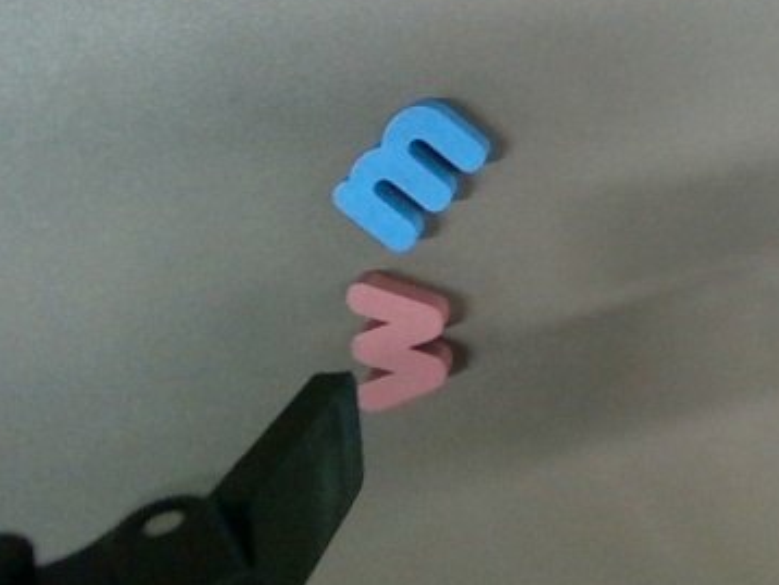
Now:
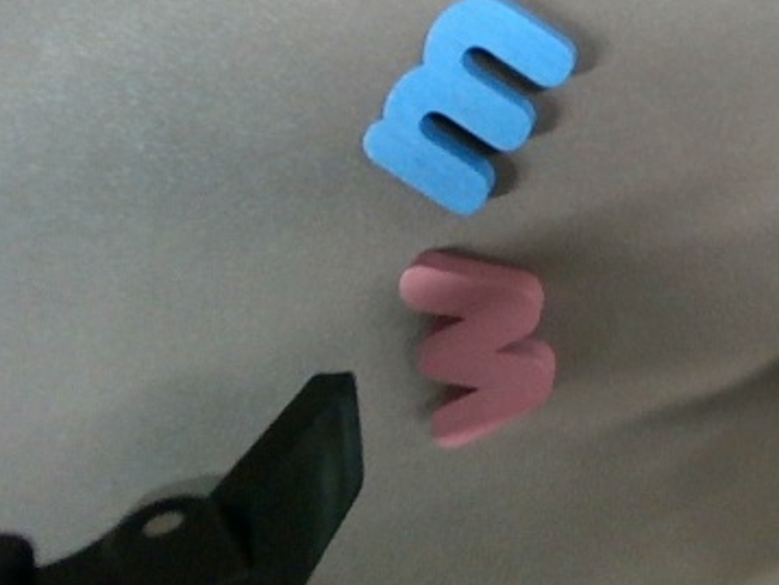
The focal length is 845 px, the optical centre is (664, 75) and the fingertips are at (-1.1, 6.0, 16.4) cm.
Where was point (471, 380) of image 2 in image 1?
[389, 367]
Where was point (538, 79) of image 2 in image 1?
[460, 166]
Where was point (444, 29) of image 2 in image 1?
[398, 125]
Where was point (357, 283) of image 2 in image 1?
[316, 287]
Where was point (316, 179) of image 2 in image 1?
[293, 210]
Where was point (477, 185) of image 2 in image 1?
[410, 232]
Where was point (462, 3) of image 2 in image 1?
[412, 108]
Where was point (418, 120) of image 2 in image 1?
[373, 184]
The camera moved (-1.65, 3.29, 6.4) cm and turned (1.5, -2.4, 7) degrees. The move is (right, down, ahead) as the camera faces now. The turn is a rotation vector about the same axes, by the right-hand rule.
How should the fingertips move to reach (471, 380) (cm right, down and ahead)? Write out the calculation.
In image 1: (389, 367)
Lens distortion: small
Without the rotation = (389, 367) rotated by (-1.5, 2.4, -7) degrees = (464, 418)
Disparity in y = 418 - 380 = 38 px
Pixels from centre = 418 - 75 = 343 px
Depth = (focal length * move down - pixels from centre * move ahead) / disparity = (845 * 3.29 - 343 * 6.4) / 38 = (2780.05 - 2195.2) / 38 = 584.85 / 38 = 15.4 cm
Right of the camera = (x - centre x) * depth / focal length = (471 - 664) * 15.4 / 845 = -3.5 cm
Down from the camera = (y - centre y) * depth / focal length = (380 - 75) * 15.4 / 845 = 5.6 cm
From the fingertips = (right, down, depth) - fingertips = (-3.5, 5.6, 15.4) - (-1.1, 6.0, 16.4) = (-2.4, -0.4, -1.0) cm
Between the fingers? maybe
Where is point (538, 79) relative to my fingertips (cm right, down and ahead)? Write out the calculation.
In image 1: (460, 166)
Lens distortion: small
Without the rotation = (460, 166) rotated by (-1.5, 2.4, -7) degrees = (510, 209)
Disparity in y = 209 - 79 = 130 px
Pixels from centre = 209 - 75 = 134 px
Depth = (focal length * move down - pixels from centre * move ahead) / disparity = (845 * 3.29 - 134 * 6.4) / 130 = (2780.05 - 857.6) / 130 = 1922.45 / 130 = 14.8 cm
Right of the camera = (x - centre x) * depth / focal length = (538 - 664) * 14.8 / 845 = -2.2 cm
Down from the camera = (y - centre y) * depth / focal length = (79 - 75) * 14.8 / 845 = 0.1 cm
From the fingertips = (right, down, depth) - fingertips = (-2.2, 0.1, 14.8) - (-1.1, 6.0, 16.4) = (-1.1, -5.9, -1.6) cm
Between the fingers? no
